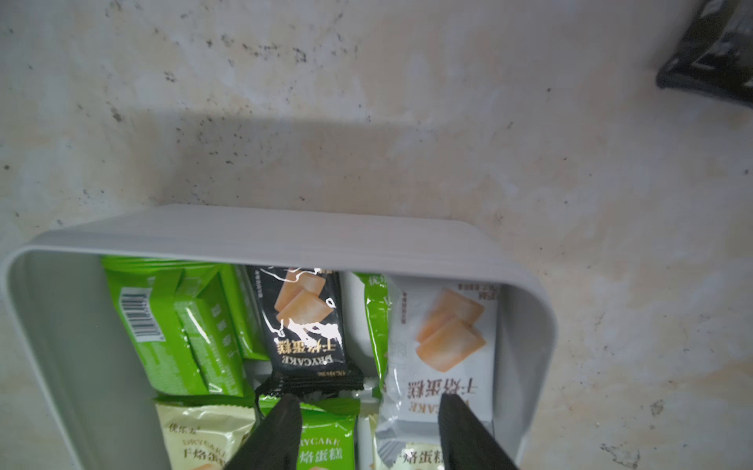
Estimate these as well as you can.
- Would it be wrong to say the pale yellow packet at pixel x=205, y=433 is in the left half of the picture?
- No.
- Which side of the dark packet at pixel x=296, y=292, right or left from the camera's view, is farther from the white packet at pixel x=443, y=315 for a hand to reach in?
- Left.
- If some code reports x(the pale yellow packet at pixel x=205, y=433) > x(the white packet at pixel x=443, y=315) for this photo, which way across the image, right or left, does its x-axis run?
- Left.
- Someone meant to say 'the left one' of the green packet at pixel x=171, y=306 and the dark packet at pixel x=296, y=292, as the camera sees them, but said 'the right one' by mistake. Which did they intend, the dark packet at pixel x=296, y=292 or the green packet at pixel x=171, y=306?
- The green packet.
